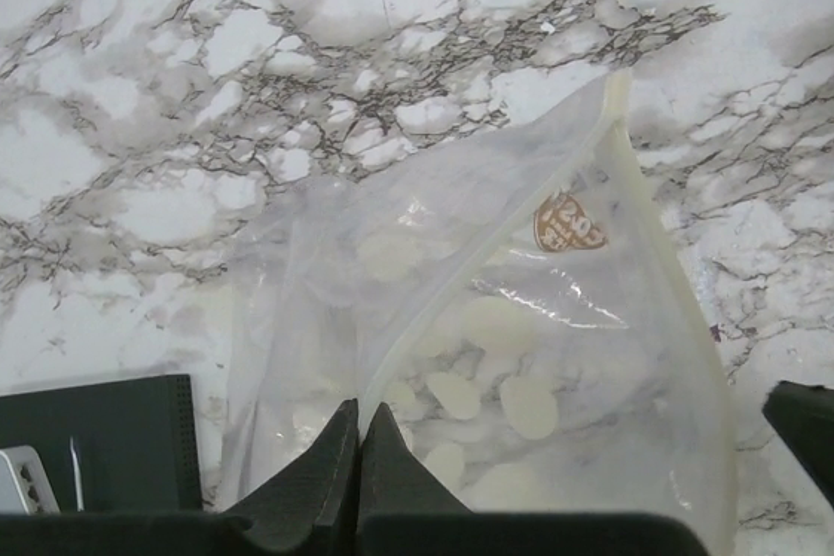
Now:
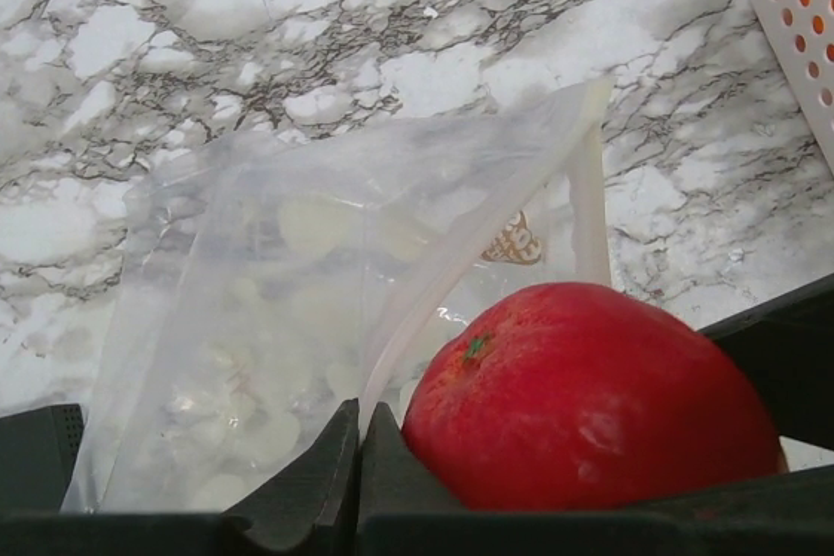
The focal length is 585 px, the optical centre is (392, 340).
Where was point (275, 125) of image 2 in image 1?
[385, 132]
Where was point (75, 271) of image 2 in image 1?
[194, 254]
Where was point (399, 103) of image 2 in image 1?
[506, 118]
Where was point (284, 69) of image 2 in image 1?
[399, 77]
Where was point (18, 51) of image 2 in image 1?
[161, 49]
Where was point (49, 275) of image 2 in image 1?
[172, 256]
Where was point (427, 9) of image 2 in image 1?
[544, 24]
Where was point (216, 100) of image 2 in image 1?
[332, 104]
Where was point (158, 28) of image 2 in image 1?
[285, 33]
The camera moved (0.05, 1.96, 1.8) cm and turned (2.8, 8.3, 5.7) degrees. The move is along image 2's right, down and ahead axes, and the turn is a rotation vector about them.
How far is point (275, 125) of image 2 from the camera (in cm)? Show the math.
In image 1: (385, 132)
Lens distortion: small
With the camera's turn undone = (385, 132) rotated by (-2.8, -8.3, -5.7) degrees = (281, 167)
Shift in y = 167 − 125 = 42 px
Pixels from centre = 167 − 340 = -173 px
Depth = (focal length × move down − pixels from centre × move ahead) / shift = (585 × 1.96 − (-173) × 1.8) / 42 = (1146.6 − (-311.4)) / 42 = 1458 / 42 = 34.7 cm
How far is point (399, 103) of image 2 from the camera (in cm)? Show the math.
In image 1: (506, 118)
Lens distortion: small
With the camera's turn undone = (506, 118) rotated by (-2.8, -8.3, -5.7) degrees = (398, 147)
Shift in y = 147 − 103 = 44 px
Pixels from centre = 147 − 340 = -193 px
Depth = (focal length × move down − pixels from centre × move ahead) / shift = (585 × 1.96 − (-193) × 1.8) / 44 = (1146.6 − (-347.4)) / 44 = 1494 / 44 = 34.0 cm
